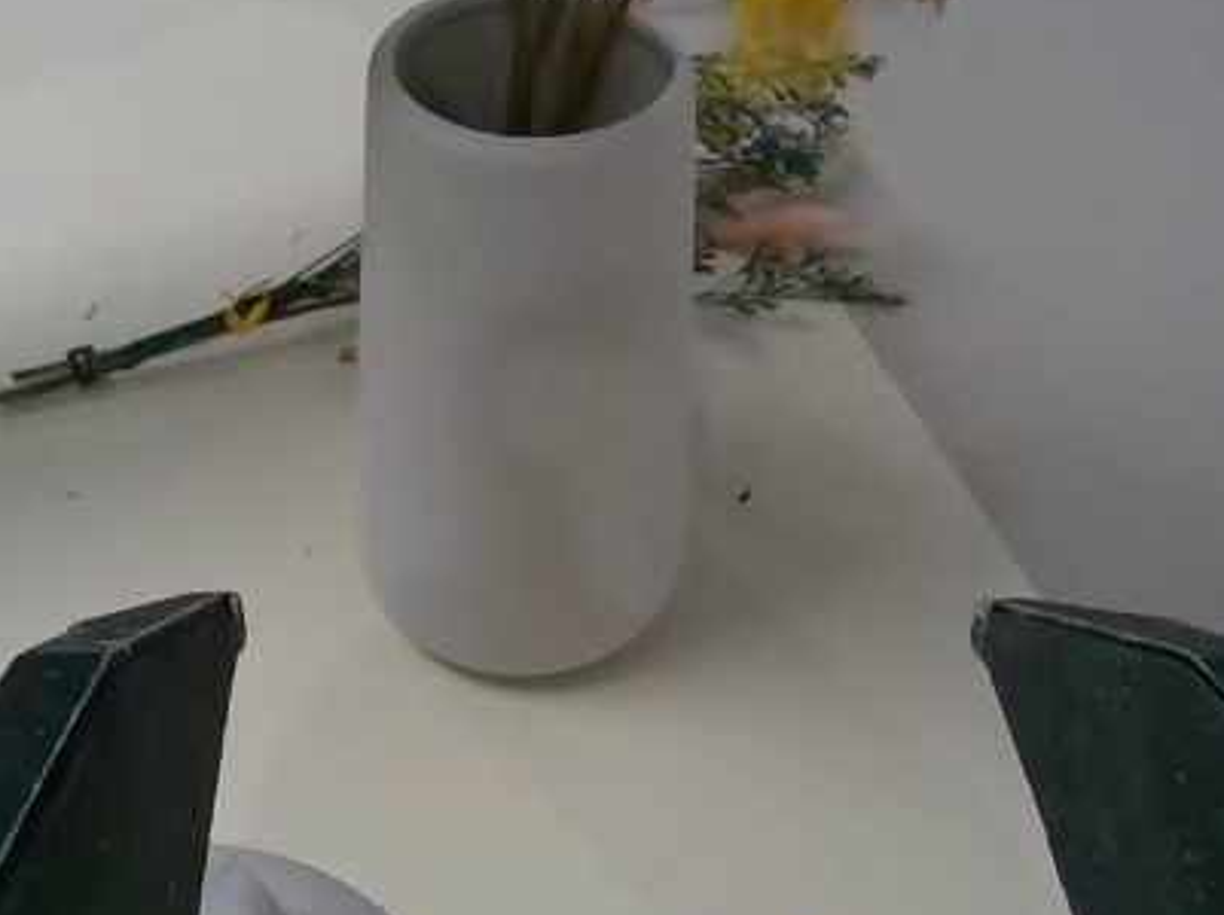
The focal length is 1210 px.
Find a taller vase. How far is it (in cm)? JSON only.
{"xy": [526, 257], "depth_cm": 20.1}
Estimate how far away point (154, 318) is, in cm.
35.3
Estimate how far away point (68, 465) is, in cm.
31.6
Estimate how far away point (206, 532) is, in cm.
30.4
